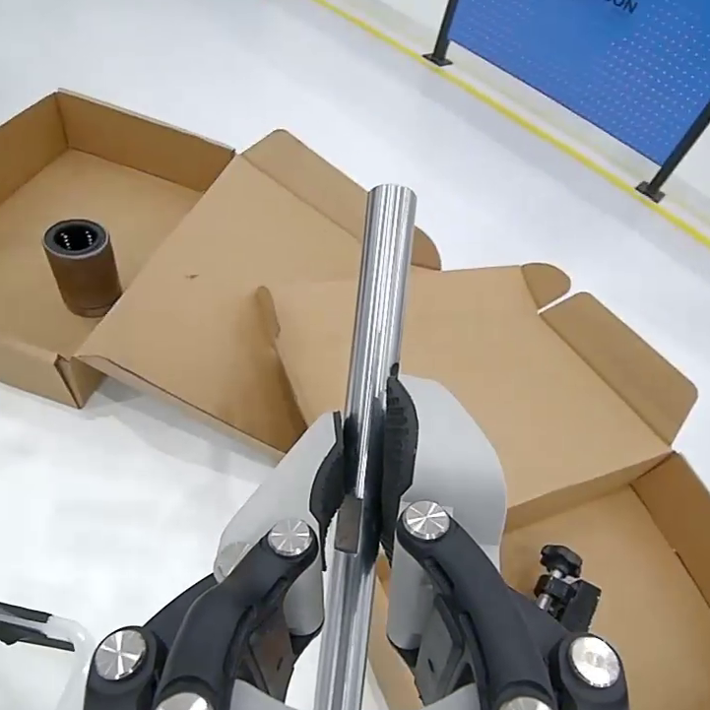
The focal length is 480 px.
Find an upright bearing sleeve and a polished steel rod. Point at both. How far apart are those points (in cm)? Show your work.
Upright bearing sleeve: pixel (84, 271), depth ≈ 38.4 cm
Polished steel rod: pixel (386, 291), depth ≈ 13.0 cm
Gap in the image plane ≈ 25.7 cm
Depth gap = 38.4 − 13.0 = 25.4 cm
Straight-line distance = √(gap in the image plane² + depth gap²) = √(25.7² + 25.4²) = 36.1 cm
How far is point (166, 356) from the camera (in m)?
0.36
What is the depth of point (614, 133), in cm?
224.3
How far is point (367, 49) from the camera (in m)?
2.38
